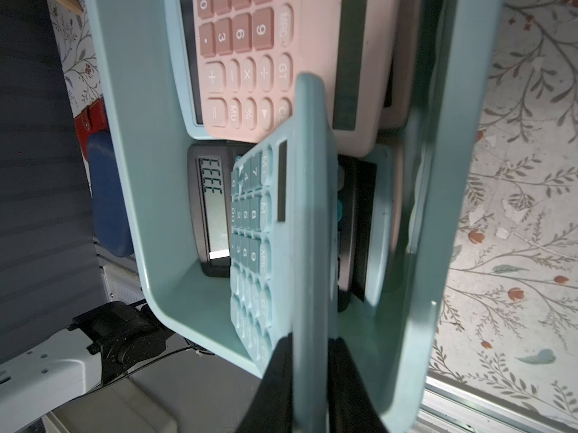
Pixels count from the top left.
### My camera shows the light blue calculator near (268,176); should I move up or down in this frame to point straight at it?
up

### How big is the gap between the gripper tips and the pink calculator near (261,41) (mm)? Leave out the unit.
154

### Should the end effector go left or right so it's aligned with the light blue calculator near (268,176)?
left

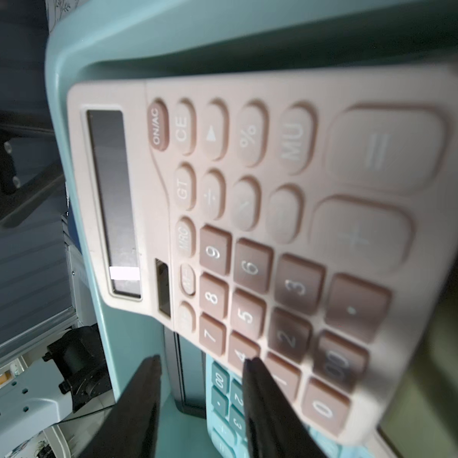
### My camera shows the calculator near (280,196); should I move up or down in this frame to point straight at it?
up

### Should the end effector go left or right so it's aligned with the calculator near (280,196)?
right

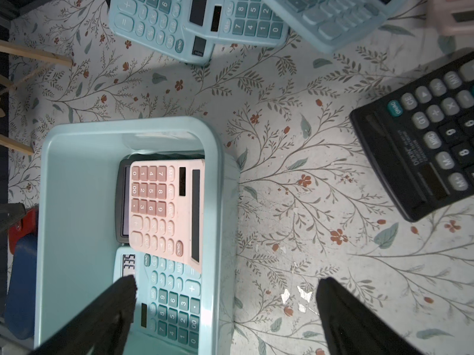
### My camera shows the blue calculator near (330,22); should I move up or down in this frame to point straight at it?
up

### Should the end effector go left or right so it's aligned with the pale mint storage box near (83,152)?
left

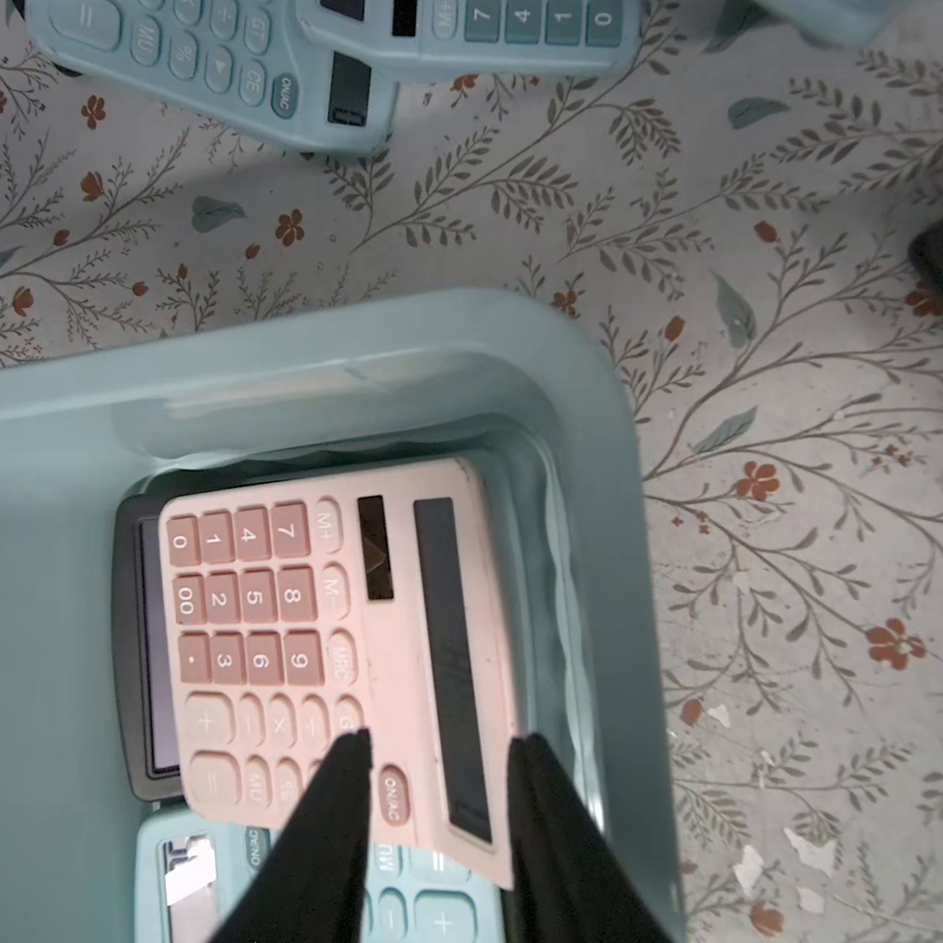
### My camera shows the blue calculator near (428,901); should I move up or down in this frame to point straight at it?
down

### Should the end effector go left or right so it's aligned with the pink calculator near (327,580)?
left

